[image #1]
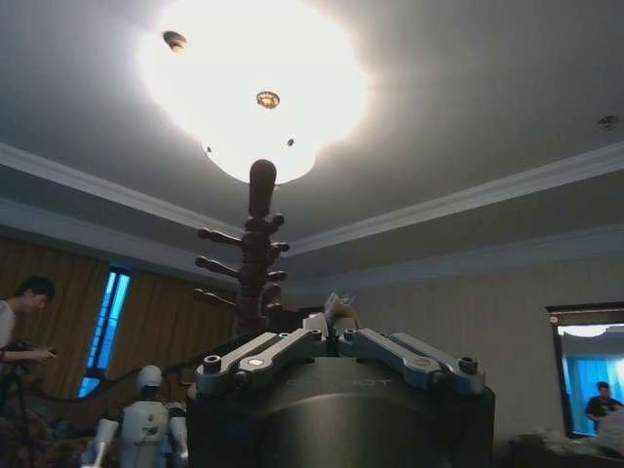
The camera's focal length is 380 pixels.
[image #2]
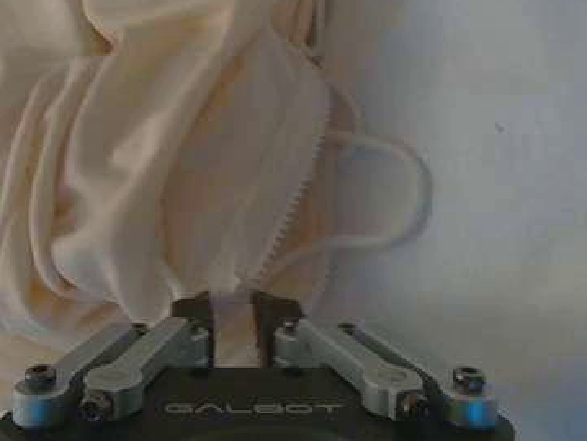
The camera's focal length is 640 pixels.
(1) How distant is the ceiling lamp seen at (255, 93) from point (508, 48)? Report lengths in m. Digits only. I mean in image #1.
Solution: 1.23
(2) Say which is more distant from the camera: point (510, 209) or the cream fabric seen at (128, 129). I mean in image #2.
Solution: cream fabric seen at (128, 129)
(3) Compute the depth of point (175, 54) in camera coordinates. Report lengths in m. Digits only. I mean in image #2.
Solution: 0.27
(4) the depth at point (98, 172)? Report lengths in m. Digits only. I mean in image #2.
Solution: 0.24
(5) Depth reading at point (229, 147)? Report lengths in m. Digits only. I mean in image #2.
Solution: 0.25
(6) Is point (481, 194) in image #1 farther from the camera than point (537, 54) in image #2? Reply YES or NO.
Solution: YES
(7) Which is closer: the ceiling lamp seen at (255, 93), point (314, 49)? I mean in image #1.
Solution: point (314, 49)
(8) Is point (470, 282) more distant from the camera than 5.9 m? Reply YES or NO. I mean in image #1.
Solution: NO
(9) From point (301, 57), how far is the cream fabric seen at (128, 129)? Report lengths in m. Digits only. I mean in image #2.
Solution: 0.08
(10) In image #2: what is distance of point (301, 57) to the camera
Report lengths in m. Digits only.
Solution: 0.27
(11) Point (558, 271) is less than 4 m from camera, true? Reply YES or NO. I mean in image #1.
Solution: YES
